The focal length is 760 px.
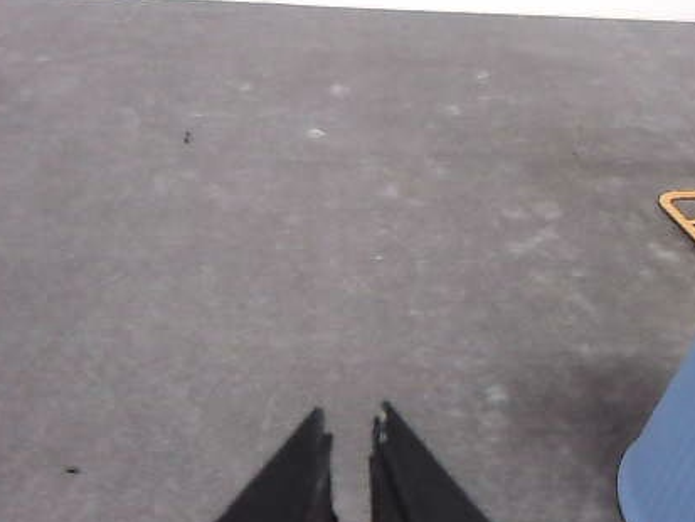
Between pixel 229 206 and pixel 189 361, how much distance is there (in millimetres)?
120

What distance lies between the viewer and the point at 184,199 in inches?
15.67

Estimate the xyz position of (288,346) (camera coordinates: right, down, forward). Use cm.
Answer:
(-2.4, 3.4, 30.8)

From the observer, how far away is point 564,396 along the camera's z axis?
294mm

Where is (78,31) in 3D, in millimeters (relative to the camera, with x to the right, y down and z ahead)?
(-213, -182, 605)

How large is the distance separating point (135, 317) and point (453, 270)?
0.14 meters

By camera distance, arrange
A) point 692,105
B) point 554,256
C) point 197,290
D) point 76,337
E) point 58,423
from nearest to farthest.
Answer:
point 58,423, point 76,337, point 197,290, point 554,256, point 692,105

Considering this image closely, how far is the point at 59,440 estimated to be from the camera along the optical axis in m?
0.26

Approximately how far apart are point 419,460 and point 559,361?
0.22 m

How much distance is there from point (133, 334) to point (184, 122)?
0.21 m

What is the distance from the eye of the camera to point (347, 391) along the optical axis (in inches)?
11.34

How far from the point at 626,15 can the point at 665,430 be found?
0.59 metres

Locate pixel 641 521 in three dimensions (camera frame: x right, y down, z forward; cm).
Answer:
(9.2, 8.1, 24.0)

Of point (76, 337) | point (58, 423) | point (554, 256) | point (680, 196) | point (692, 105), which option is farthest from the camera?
point (692, 105)

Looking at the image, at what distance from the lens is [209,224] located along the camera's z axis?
379 millimetres

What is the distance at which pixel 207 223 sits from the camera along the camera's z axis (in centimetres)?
38.0

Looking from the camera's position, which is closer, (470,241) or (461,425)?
(461,425)

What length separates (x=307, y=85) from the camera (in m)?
0.54

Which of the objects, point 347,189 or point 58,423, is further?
point 347,189

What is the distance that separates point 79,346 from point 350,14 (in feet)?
1.56

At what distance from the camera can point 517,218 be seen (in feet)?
1.32

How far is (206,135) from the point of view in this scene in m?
0.46

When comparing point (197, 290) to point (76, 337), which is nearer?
point (76, 337)
